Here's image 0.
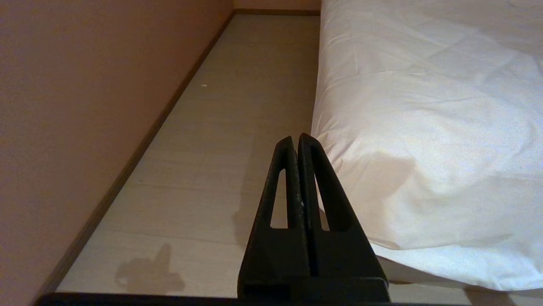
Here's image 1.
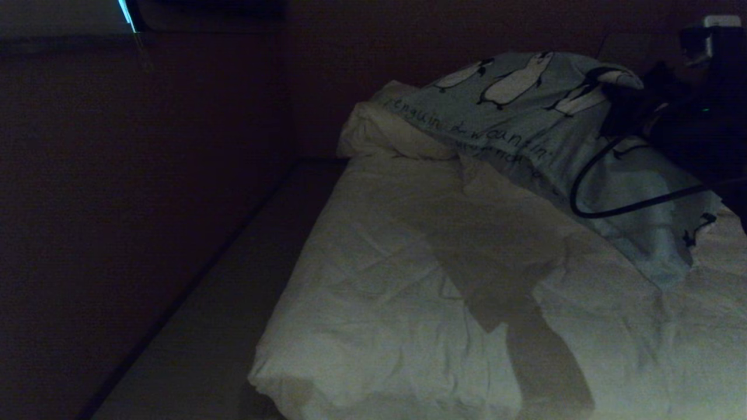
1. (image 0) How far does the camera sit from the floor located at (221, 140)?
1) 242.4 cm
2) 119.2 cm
2)
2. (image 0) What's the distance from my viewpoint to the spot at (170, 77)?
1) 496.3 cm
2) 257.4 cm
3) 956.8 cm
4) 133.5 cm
4)
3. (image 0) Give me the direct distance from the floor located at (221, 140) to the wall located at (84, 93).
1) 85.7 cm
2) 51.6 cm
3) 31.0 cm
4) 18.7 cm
2)
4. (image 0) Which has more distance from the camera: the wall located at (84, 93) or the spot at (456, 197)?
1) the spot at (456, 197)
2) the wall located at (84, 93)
2)
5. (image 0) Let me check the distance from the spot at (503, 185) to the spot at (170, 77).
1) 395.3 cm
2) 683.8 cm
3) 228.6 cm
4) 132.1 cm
4)
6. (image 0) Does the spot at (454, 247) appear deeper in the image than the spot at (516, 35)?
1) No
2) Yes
1)
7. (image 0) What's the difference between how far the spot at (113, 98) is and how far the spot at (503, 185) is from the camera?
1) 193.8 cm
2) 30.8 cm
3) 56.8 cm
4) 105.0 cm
3)
